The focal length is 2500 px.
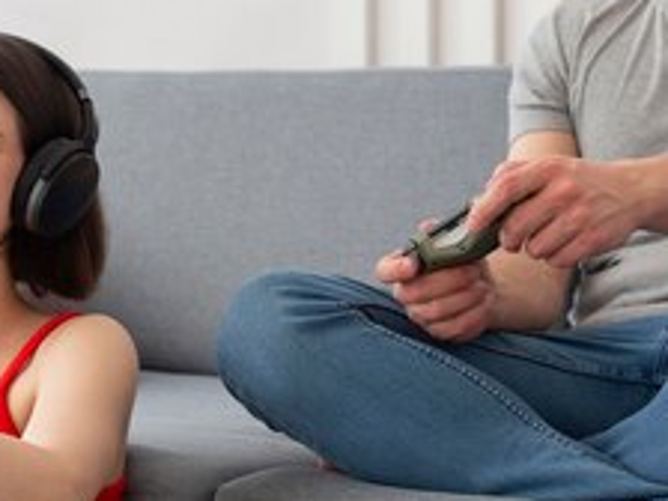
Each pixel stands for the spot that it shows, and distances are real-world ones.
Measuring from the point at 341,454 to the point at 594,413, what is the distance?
0.83 feet

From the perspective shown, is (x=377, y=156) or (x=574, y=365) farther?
(x=377, y=156)

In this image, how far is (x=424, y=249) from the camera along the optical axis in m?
2.15

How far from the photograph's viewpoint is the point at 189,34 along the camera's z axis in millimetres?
3560

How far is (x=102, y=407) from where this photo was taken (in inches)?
78.2

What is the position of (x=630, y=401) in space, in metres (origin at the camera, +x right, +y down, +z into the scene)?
(0.26, 0.13, 2.25)

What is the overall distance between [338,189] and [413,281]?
677 millimetres

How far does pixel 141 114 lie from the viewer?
303 cm

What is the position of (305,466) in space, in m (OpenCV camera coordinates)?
(-0.02, 0.19, 2.18)

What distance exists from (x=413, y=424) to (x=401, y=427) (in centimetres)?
1

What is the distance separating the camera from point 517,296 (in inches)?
91.5

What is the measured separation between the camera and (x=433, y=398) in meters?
2.10

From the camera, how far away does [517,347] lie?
2.23 meters

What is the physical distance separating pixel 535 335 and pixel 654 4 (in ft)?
1.39

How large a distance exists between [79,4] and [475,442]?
1.77m

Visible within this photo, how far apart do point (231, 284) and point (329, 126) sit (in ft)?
0.71

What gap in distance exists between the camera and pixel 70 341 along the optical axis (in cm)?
204

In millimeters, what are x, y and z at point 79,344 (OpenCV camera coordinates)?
(-208, 77, 2034)

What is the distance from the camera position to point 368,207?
2823mm

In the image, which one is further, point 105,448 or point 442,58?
point 442,58

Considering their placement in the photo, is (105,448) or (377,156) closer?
(105,448)
